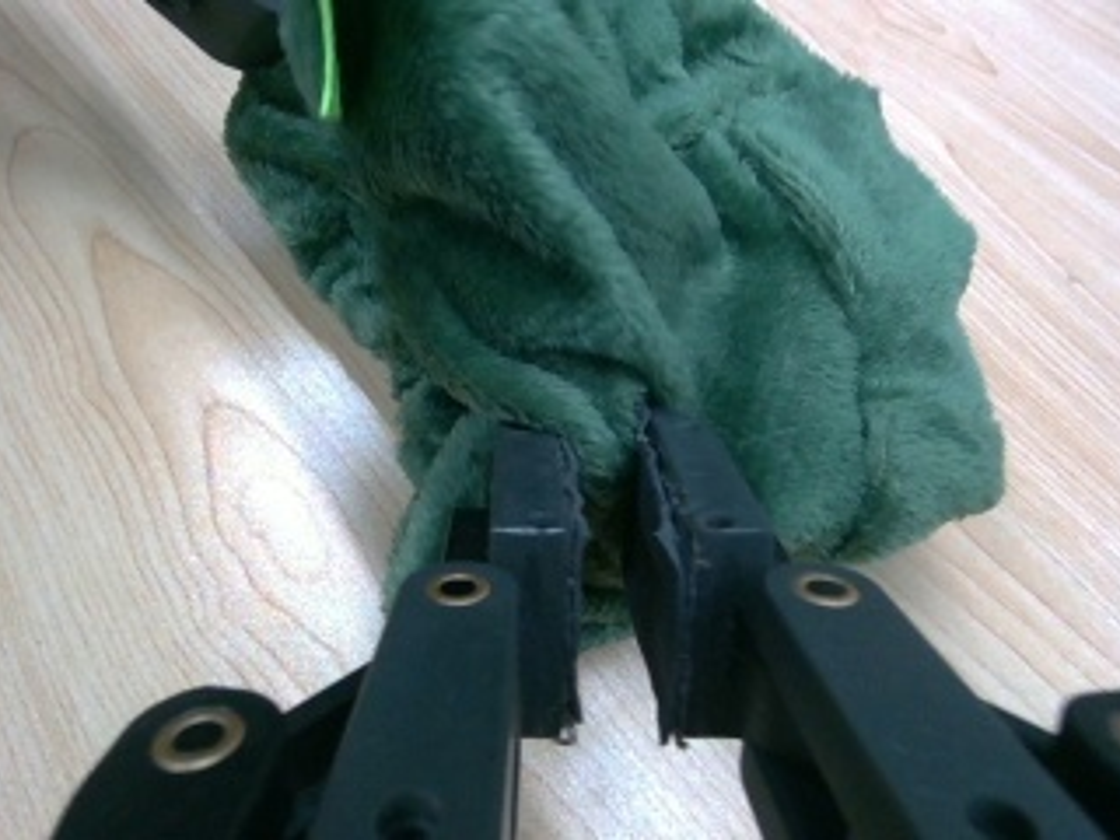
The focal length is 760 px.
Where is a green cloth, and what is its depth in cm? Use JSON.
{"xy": [610, 218], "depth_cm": 9.9}
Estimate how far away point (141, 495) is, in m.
0.147
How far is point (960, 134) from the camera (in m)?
0.243
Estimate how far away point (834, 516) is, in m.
0.111
